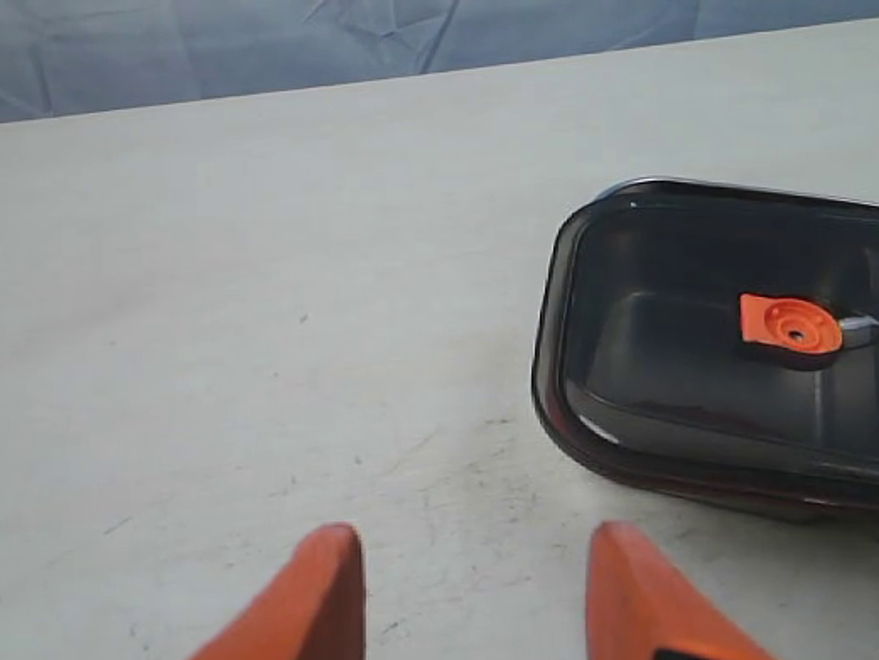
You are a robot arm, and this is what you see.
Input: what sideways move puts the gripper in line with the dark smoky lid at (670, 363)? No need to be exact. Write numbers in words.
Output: Right ten centimetres.
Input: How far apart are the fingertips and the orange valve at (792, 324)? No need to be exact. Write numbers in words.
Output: Thirty-one centimetres.
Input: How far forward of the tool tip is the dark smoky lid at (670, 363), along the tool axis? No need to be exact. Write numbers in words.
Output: Twenty-eight centimetres.
